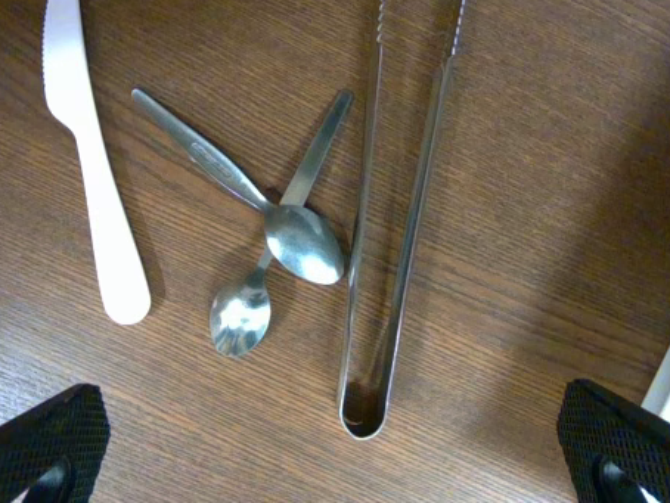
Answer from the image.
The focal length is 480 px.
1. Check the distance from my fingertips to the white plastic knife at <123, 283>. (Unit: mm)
~163 mm
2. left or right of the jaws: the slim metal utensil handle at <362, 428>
Right
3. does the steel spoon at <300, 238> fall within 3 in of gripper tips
No
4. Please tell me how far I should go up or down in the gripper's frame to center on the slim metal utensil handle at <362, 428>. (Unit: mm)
Down by 111 mm
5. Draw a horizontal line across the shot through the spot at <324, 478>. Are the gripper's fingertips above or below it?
Above
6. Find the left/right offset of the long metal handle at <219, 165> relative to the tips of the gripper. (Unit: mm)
Left by 55 mm
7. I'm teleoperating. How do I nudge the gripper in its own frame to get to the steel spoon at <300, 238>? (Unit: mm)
Left by 16 mm, down by 25 mm, forward by 128 mm
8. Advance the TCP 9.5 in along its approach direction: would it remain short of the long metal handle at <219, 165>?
No
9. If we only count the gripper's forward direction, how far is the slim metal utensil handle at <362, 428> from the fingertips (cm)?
~9.6 cm
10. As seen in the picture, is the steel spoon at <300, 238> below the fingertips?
No
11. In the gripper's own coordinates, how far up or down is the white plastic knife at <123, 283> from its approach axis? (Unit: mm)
Down by 45 mm
